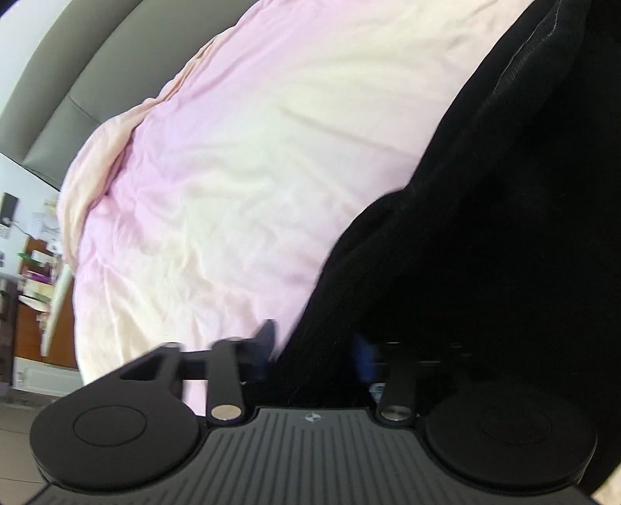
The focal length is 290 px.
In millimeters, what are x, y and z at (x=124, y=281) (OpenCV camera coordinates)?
(-268, 27, 347)

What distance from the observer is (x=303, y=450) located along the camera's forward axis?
51mm

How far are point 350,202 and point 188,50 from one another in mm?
800

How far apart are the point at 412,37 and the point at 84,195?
2.212 ft

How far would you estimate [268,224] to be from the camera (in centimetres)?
24.0

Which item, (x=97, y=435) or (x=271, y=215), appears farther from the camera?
(x=271, y=215)

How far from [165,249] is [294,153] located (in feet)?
0.611

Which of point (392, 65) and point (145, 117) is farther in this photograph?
point (145, 117)

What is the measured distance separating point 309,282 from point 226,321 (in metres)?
0.084

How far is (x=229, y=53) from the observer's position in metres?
0.418

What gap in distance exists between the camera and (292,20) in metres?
0.362

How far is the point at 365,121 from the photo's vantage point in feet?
0.749

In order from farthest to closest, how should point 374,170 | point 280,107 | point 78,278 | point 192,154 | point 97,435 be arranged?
point 78,278
point 192,154
point 280,107
point 374,170
point 97,435

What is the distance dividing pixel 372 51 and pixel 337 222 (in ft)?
0.695

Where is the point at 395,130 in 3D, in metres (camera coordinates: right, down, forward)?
(0.066, -0.107, 0.212)

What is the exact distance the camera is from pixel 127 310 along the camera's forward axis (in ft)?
1.065

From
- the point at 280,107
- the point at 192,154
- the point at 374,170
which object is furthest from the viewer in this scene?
the point at 192,154

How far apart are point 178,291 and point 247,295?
0.323 ft

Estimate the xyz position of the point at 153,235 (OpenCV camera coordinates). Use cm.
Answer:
(-20.8, -3.5, 33.7)

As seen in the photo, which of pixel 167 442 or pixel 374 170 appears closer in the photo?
pixel 167 442

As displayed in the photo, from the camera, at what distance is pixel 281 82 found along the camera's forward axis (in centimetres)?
30.2

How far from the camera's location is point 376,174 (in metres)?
0.208

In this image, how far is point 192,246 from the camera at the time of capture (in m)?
0.284
